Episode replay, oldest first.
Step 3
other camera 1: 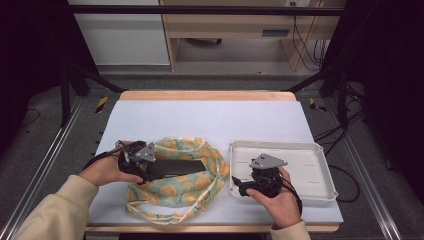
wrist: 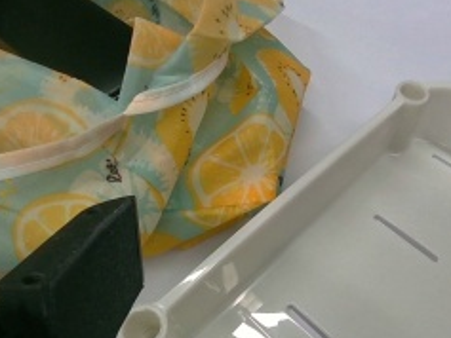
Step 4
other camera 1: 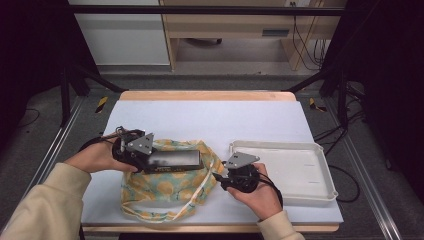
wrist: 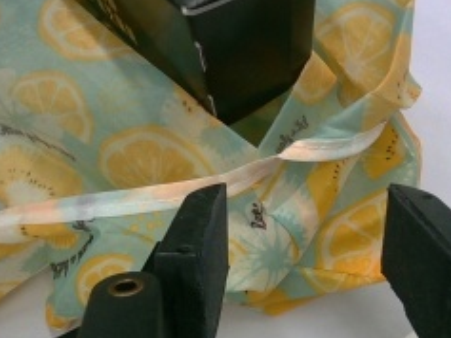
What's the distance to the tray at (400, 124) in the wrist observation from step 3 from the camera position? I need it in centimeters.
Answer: The tray at (400, 124) in the wrist observation from step 3 sits about 20.0 cm away.
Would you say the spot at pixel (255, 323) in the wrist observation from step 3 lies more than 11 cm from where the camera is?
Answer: yes
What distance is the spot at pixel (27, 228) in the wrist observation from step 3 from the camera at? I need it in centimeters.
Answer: Depth: 15.7 cm.
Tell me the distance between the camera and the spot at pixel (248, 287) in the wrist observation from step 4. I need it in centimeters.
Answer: 11.6 cm, roughly.
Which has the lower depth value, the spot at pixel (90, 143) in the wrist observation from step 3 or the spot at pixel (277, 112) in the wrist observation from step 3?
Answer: The spot at pixel (90, 143) in the wrist observation from step 3 is in front.
